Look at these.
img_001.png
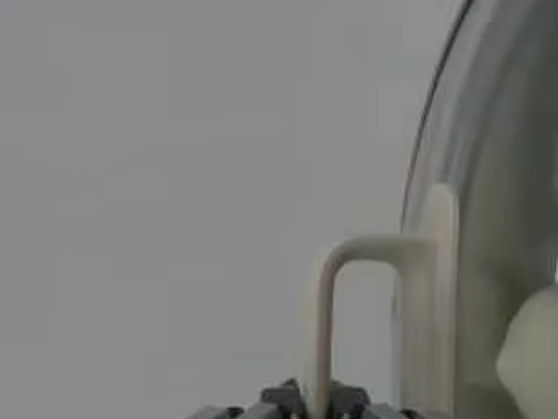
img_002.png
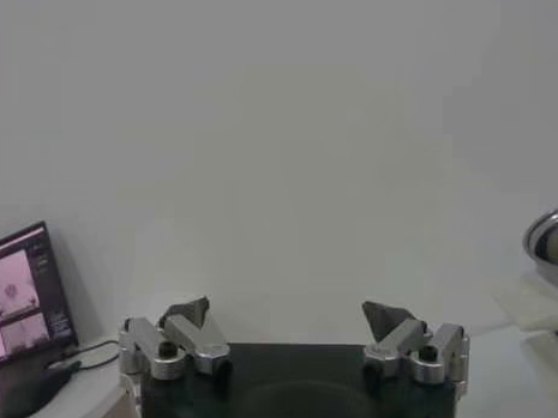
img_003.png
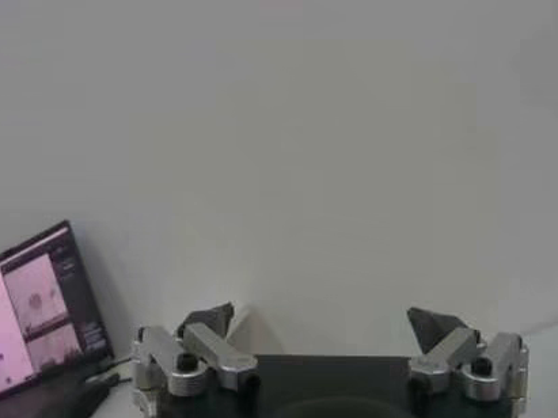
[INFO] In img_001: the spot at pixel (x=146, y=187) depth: 500 millimetres.
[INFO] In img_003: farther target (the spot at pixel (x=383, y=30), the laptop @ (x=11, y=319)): The laptop @ (x=11, y=319).
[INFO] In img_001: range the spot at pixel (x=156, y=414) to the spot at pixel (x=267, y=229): 182 millimetres.
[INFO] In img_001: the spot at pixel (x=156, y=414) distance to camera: 501 millimetres.
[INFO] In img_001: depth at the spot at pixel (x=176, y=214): 503 millimetres.
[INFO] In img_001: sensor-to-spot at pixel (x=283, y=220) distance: 508 millimetres.
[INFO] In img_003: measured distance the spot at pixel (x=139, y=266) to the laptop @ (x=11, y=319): 279 millimetres.
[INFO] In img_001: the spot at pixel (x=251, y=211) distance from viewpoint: 507 millimetres.
